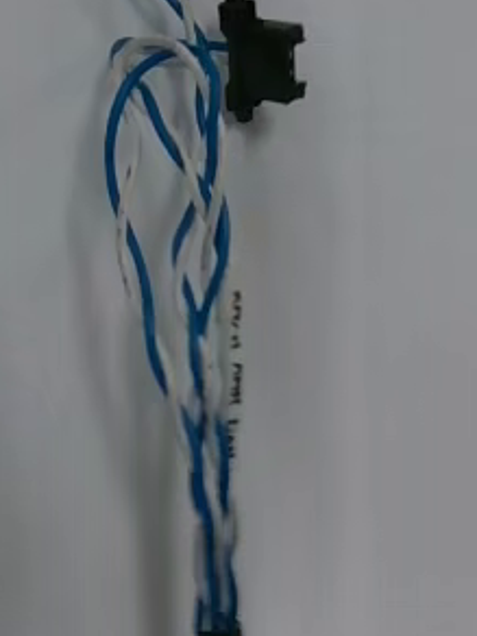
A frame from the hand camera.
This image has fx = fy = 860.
How far is the point at (284, 512) from the point at (3, 573)? In inches, please. Answer: The direct distance between the point at (284, 512) and the point at (3, 573) works out to 1.6 inches.
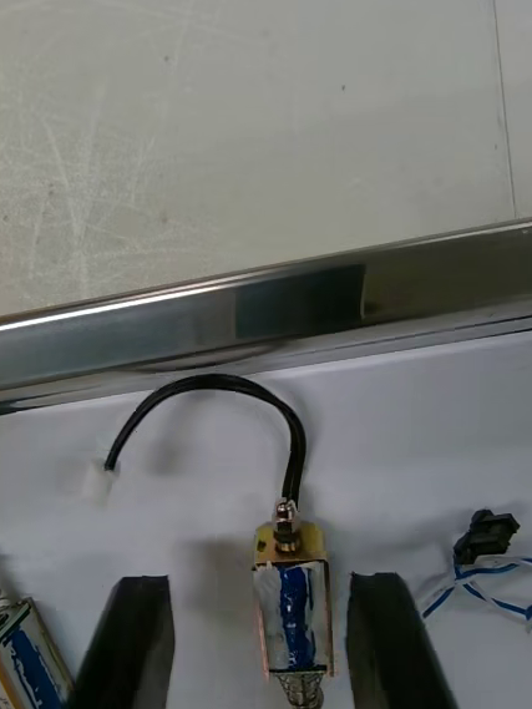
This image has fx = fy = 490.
How far is the point at (8, 252) from the point at (508, 105)? In inches, please. Answer: The direct distance between the point at (8, 252) and the point at (508, 105) works out to 4.5 inches.
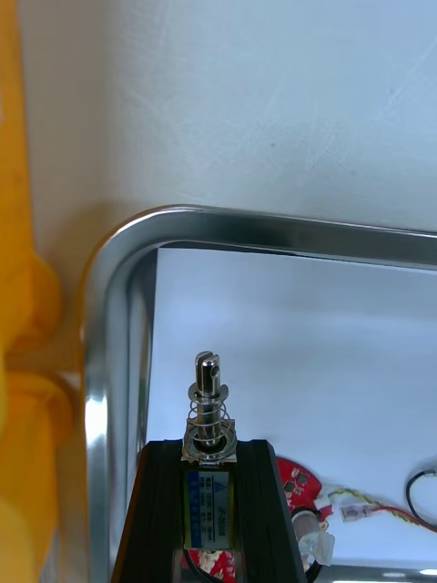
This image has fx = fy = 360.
How far is the point at (332, 462) from the point at (299, 284)? In inches, please. Answer: The direct distance between the point at (332, 462) and the point at (299, 284) works out to 4.4 inches.
